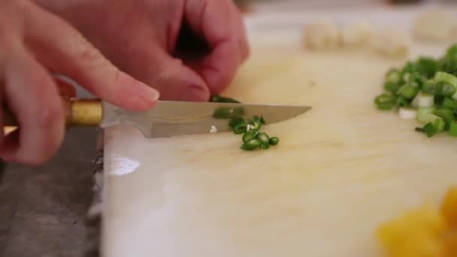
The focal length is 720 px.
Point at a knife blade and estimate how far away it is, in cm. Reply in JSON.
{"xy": [194, 117], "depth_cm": 38.2}
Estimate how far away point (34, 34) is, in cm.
32.2
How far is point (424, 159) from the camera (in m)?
0.367
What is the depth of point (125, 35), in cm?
41.5
